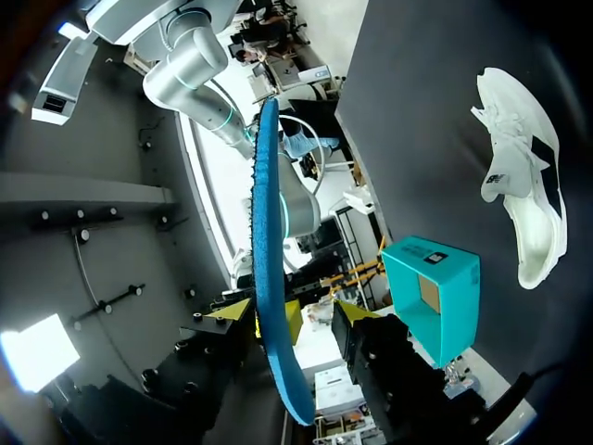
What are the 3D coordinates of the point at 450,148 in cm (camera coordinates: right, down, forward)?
(33.1, -16.6, 29.2)

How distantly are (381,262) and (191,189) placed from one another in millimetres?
3184

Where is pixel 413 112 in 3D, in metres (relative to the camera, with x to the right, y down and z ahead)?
(0.292, -0.281, 0.354)

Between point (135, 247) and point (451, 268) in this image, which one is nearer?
point (451, 268)

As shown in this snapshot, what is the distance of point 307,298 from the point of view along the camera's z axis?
7.643 ft

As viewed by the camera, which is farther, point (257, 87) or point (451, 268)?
point (257, 87)

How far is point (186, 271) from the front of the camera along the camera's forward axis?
9.634 feet

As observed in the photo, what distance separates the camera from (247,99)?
294.9 centimetres

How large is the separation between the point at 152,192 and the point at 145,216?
1.361ft

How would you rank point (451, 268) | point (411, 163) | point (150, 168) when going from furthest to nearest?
point (150, 168), point (411, 163), point (451, 268)

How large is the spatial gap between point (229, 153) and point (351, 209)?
2285 millimetres

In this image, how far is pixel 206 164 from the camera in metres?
3.159

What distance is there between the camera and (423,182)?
0.451 meters

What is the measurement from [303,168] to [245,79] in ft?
7.448

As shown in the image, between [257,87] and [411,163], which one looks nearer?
[411,163]

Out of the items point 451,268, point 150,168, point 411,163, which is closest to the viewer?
point 451,268

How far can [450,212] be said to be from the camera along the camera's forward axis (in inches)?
14.70

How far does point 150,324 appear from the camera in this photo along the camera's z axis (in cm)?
172.6

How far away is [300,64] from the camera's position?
2612 mm

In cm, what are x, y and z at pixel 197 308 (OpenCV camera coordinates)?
(-163.7, 136.9, 282.1)

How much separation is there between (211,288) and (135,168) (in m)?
2.443

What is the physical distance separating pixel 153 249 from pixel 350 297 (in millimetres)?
3102

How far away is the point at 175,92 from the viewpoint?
0.896 feet
